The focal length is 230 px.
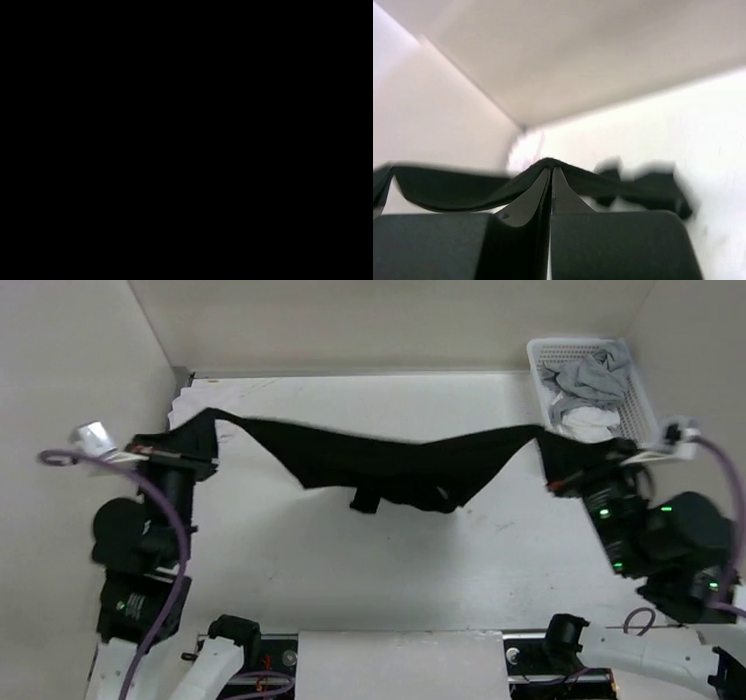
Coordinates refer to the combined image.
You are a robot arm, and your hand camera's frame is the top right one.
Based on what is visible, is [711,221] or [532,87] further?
[532,87]

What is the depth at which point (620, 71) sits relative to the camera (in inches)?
28.64

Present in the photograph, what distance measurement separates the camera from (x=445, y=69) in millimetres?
916

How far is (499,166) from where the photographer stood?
1.059 meters

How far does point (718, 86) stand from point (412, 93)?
982 mm

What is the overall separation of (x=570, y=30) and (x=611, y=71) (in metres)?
0.181

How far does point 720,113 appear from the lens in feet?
1.910

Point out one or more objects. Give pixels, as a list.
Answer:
- black cloth (448,186)

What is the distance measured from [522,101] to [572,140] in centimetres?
28.5

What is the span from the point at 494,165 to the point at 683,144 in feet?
2.519

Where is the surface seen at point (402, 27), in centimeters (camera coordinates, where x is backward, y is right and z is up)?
(-81.0, -56.5, 41.1)

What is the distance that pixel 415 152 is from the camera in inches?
30.91

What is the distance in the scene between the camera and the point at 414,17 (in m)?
0.767

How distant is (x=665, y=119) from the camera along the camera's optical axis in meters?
0.673

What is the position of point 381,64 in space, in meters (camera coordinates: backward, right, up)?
(-0.745, -0.587, 0.253)

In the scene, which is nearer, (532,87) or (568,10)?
(568,10)

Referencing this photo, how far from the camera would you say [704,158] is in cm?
53.4

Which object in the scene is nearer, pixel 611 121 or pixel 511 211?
pixel 511 211
